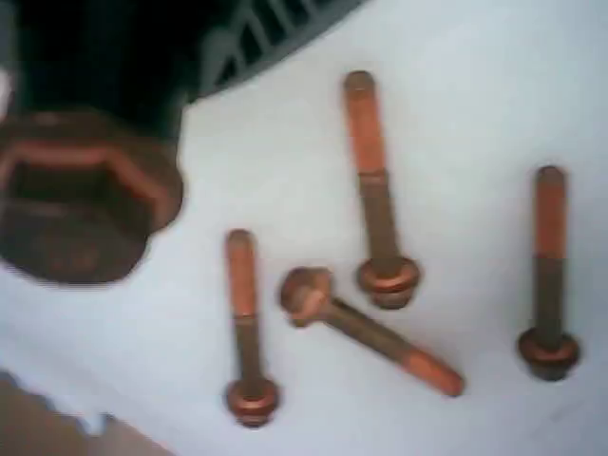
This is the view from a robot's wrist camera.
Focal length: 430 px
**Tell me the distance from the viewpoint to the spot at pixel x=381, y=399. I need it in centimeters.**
29.2 centimeters

